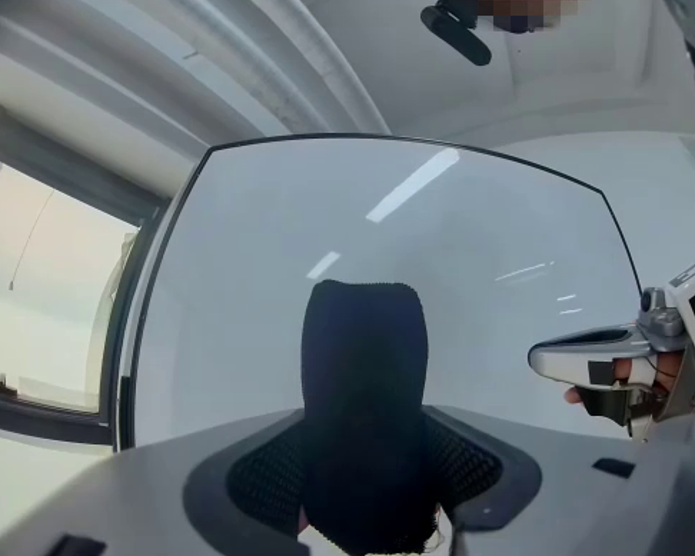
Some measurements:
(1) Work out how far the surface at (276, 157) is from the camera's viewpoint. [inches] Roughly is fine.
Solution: 18
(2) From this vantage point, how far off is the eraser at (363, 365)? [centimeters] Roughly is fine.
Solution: 9
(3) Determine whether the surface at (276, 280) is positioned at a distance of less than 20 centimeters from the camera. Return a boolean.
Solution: false
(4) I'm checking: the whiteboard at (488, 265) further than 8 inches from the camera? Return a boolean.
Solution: true
